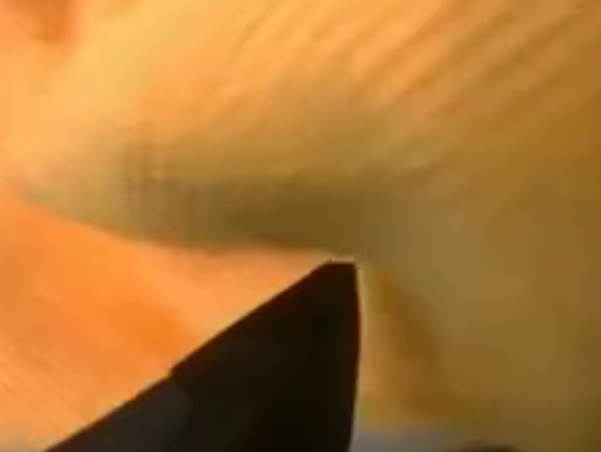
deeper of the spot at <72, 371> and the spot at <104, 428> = spot at <72, 371>
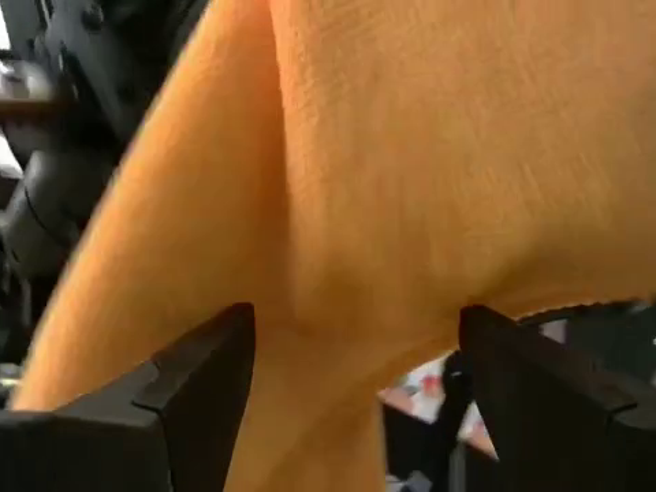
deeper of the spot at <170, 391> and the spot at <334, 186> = spot at <334, 186>
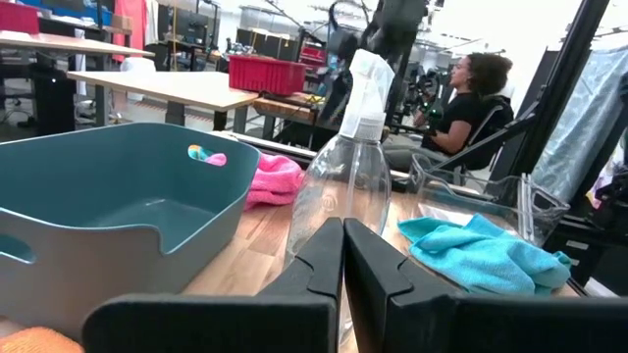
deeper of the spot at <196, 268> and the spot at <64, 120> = spot at <64, 120>
